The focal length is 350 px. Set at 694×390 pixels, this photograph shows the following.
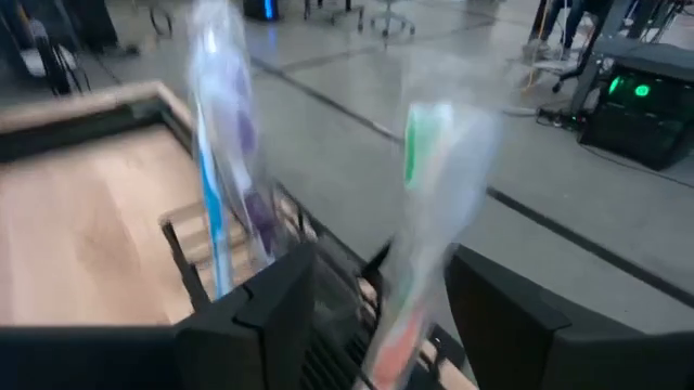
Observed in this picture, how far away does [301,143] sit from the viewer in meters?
2.143

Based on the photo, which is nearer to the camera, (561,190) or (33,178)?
(33,178)

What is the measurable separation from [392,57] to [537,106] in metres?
1.473

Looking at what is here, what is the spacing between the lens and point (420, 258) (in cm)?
13.1

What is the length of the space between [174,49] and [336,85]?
73.18 inches

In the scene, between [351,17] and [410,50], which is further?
[351,17]

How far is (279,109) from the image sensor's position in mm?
2502

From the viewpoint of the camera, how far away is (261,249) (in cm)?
20.6

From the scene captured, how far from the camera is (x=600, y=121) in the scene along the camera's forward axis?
2158mm

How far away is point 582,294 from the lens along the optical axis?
1.302 m

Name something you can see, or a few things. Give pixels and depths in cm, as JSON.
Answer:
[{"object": "green-headed brush", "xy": [418, 283], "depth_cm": 13.4}]

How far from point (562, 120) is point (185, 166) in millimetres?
2648

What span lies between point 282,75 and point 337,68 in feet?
1.677

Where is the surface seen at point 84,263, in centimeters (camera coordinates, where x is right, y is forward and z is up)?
(-22.8, 30.3, -5.9)

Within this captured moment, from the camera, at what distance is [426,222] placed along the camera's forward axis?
0.124m

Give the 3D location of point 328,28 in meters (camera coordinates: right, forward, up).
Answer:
(-0.230, 4.293, 2.045)

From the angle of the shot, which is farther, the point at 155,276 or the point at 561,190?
the point at 561,190

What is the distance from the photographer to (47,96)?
2.460 meters
